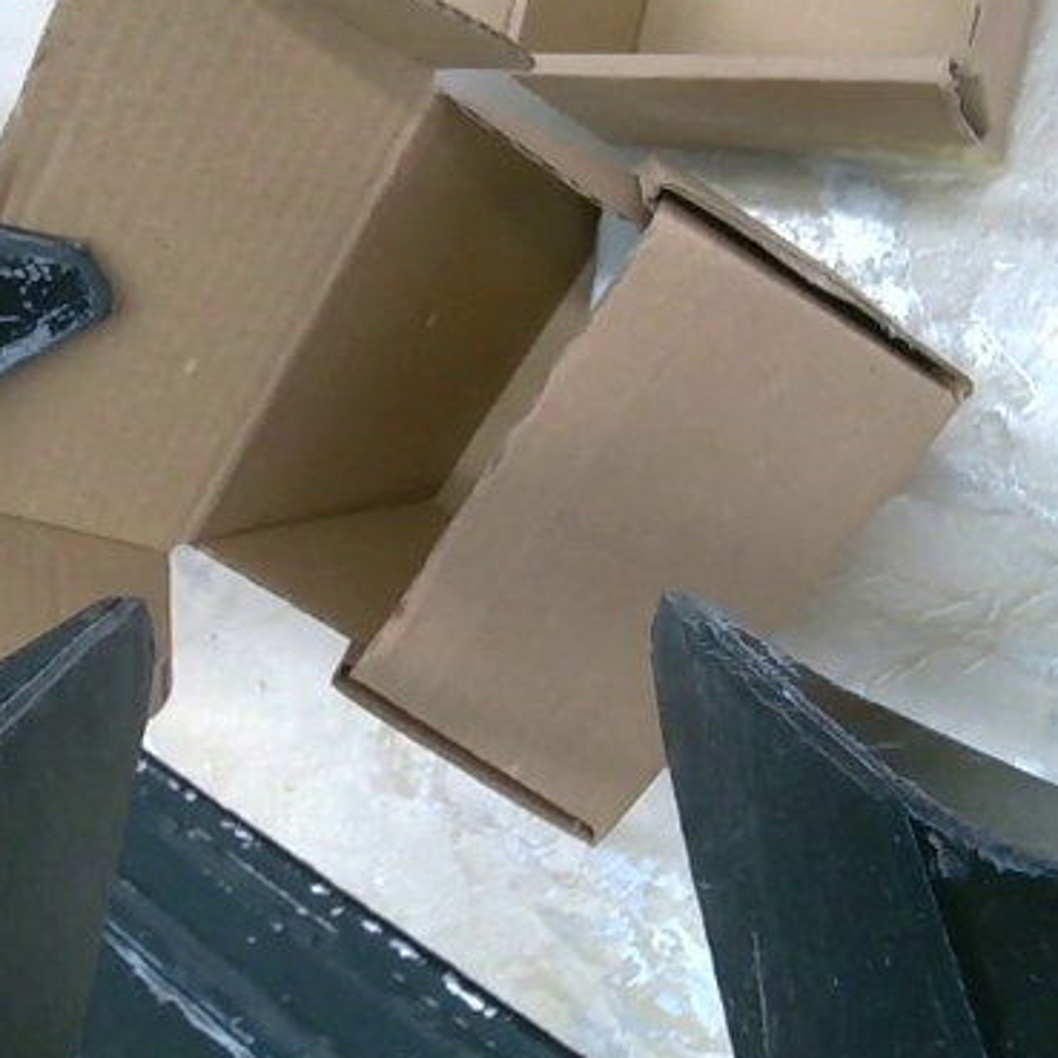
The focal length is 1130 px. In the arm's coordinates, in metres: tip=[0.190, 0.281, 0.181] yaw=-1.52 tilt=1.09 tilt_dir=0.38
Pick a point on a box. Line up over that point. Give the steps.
Box: at (316, 397)
Spot straight below the gripper: (588, 622)
Gap right in the image ≈ -0.053 m
Gap up in the image ≈ 0.046 m
Image right, in the arm's axes = (cos(yaw), sin(yaw)) = (cos(-1.52), sin(-1.52)) = (0.051, -0.999)
Image up, in the arm's axes = (-sin(yaw), cos(yaw)) = (0.999, 0.051)
Move = gap right × image right + gap up × image up = -0.053 × (0.051, -0.999) + 0.046 × (0.999, 0.051) = (0.043, 0.055) m
New position = tip + move = (0.190, 0.281) + (0.043, 0.055) = (0.233, 0.336) m
Length of the move = √(0.043² + 0.055²) = 0.070 m
Lined up before moving (within 0.02 m)? 0.070 ≥ 0.02, so no
